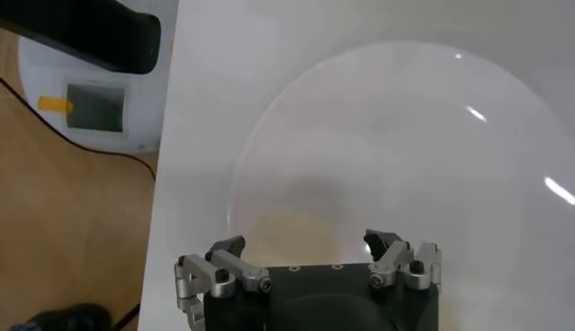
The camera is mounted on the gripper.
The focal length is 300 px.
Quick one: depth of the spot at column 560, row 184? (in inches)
11 inches.
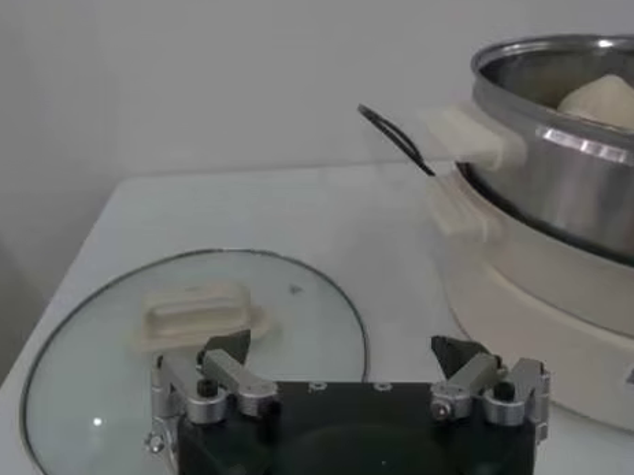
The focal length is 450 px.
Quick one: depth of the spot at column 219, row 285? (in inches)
15 inches.
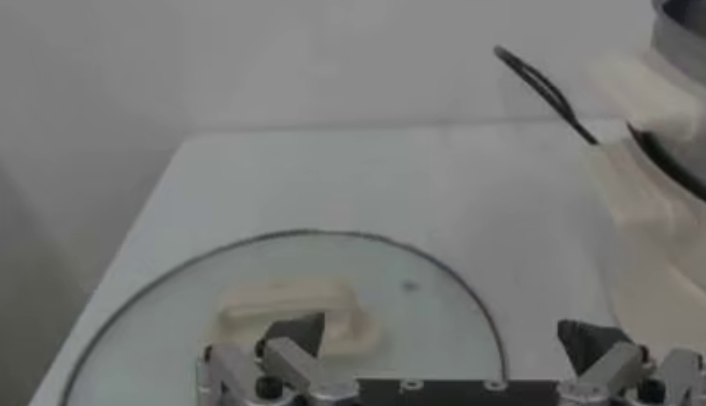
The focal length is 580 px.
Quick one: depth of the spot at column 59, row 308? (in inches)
32 inches.
